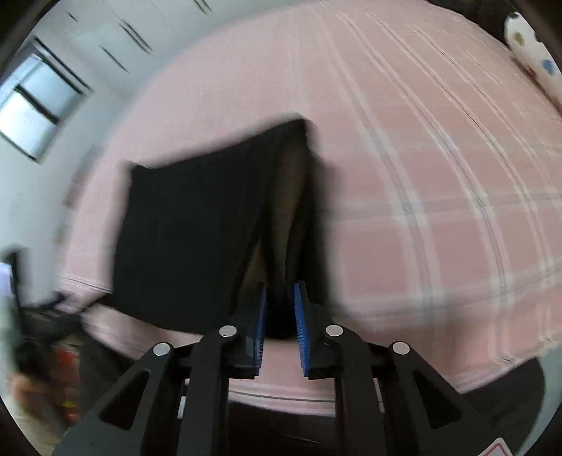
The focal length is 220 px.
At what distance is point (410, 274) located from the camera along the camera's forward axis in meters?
0.143

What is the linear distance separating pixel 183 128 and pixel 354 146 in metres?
0.301

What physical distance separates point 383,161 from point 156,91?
81.5 centimetres

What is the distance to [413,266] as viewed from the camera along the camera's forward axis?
0.144m

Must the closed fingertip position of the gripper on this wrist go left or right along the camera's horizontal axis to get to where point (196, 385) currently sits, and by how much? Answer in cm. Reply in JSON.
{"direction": "left", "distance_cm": 2.8}

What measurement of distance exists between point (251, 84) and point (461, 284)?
40.6cm

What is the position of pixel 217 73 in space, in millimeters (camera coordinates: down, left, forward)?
(-380, 153, 390)

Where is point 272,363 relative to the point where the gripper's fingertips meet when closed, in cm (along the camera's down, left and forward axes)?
(6.6, 0.9, 2.2)

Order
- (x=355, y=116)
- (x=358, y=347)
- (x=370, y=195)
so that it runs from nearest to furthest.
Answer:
(x=358, y=347) → (x=370, y=195) → (x=355, y=116)

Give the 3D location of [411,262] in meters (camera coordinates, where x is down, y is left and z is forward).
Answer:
(0.021, -0.099, 0.146)

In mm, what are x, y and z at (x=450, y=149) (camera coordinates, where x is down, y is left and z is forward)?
(-89, -172, 162)

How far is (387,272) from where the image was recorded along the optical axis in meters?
0.150

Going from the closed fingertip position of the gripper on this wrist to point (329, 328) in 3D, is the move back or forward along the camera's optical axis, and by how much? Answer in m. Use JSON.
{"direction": "back", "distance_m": 0.049}

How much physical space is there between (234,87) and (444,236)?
0.397m

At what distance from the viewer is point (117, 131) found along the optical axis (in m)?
0.570

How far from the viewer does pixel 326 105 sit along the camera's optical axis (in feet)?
0.759

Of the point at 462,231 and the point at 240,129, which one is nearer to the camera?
the point at 462,231

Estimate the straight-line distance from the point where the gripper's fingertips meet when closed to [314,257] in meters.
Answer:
0.051

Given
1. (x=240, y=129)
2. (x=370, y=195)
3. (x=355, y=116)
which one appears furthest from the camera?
(x=240, y=129)

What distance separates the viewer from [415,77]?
209mm

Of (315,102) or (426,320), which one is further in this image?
(315,102)

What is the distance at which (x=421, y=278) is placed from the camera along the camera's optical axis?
0.139 m

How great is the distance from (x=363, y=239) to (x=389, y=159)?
3.36 inches

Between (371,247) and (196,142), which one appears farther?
(196,142)

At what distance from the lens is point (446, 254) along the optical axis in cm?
13.6

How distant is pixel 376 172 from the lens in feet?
0.593

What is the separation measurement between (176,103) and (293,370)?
55.8 centimetres
